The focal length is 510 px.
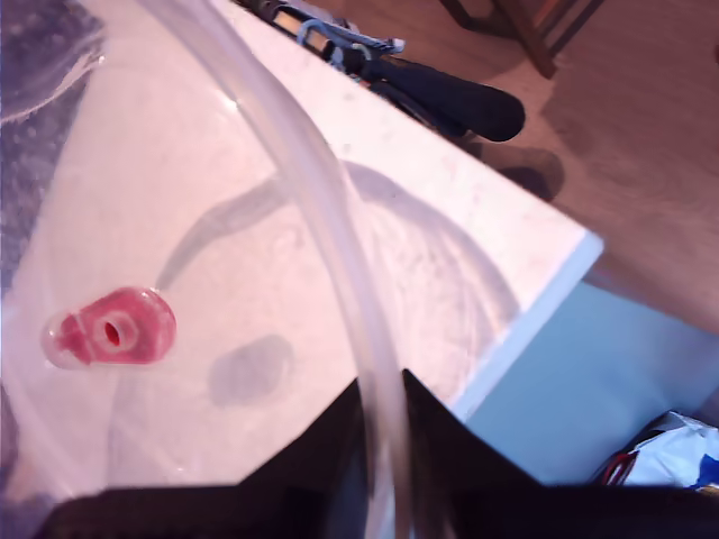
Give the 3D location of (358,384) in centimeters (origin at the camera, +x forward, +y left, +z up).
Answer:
(12.1, 0.3, -2.5)

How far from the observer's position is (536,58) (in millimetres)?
997

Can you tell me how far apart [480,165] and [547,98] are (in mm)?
963

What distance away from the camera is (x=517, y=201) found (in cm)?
17.1

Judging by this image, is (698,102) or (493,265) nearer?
(493,265)

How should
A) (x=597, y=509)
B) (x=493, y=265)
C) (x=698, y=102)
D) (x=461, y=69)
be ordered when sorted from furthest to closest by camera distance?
1. (x=461, y=69)
2. (x=698, y=102)
3. (x=493, y=265)
4. (x=597, y=509)

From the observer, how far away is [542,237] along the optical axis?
0.536 feet

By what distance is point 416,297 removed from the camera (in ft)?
0.629

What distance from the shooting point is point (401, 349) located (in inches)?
7.55

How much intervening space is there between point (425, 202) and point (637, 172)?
86.6 centimetres

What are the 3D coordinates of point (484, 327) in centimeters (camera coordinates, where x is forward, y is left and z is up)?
(17.2, -3.8, -1.6)

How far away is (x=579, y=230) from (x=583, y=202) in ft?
2.912

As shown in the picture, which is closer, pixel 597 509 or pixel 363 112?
pixel 597 509

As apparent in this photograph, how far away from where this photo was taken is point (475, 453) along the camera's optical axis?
0.088 metres

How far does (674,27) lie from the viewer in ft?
2.954

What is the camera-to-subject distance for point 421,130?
0.202m

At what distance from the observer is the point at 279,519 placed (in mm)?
54

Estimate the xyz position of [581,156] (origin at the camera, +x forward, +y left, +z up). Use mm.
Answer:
(978, -400, 236)

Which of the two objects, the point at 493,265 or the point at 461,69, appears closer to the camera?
the point at 493,265

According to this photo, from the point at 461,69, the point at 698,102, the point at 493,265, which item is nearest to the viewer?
the point at 493,265

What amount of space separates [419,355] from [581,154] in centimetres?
91.9

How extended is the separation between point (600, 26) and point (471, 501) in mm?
1139

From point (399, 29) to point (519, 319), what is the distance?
51.72 inches
